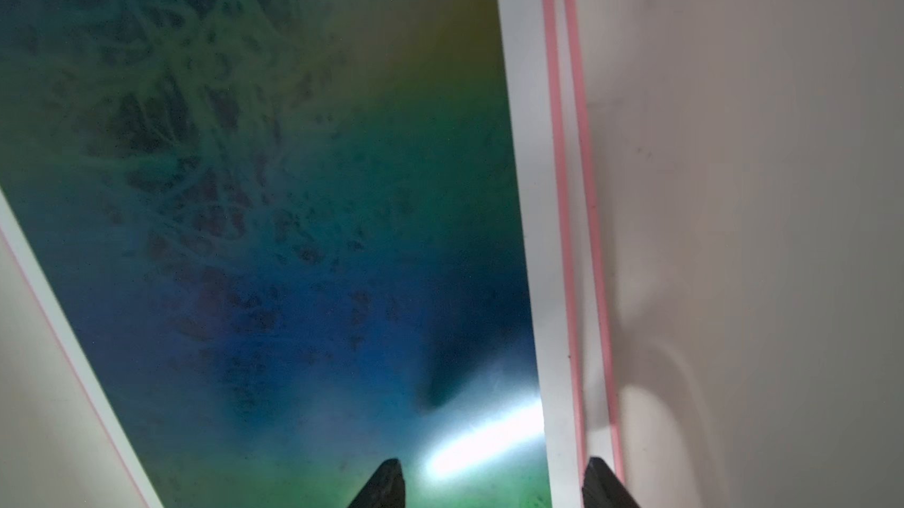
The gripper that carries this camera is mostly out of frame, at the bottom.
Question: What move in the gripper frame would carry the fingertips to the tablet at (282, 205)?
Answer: Left: 5.8 cm, then up: 6.3 cm, then forward: 3.1 cm

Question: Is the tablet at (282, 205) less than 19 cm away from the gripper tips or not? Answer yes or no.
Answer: Yes

